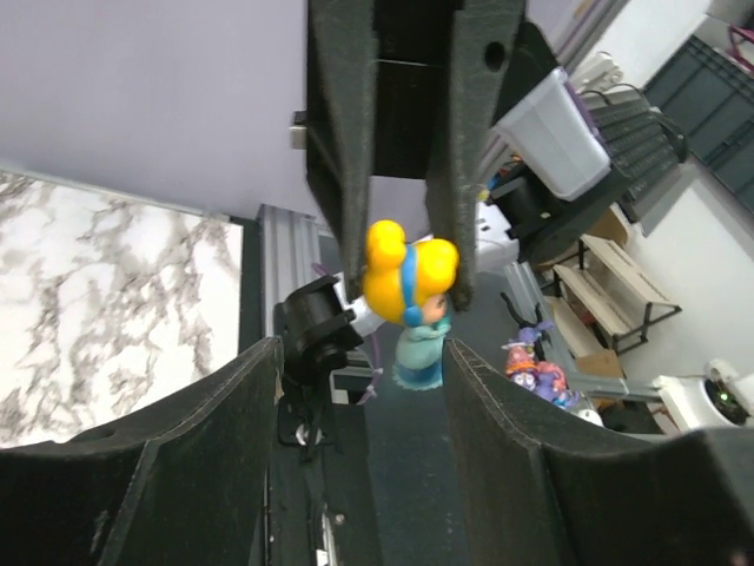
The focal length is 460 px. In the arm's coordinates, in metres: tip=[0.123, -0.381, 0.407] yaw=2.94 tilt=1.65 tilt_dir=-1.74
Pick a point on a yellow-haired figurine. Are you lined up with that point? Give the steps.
Yellow-haired figurine: pixel (409, 277)
Going straight down, the gripper lands at: (360, 346)
Gap right in the picture ≈ 0.003 m
Gap up in the picture ≈ 0.008 m
Picture right, in the arm's axes = (cos(yaw), sin(yaw)) = (cos(2.94), sin(2.94)) = (-0.980, 0.200)
Picture up, in the arm's axes = (-sin(yaw), cos(yaw)) = (-0.200, -0.980)
Move = gap right · picture right + gap up · picture up = 0.003 · (-0.980, 0.200) + 0.008 · (-0.200, -0.980) = (-0.005, -0.007) m
Target = tip + move = (0.123, -0.381) + (-0.005, -0.007) = (0.118, -0.388) m
Length of the move = √((-0.005)² + (-0.007)²) = 0.009 m
Lined up (within 0.02 m)? 0.009 < 0.02, so yes
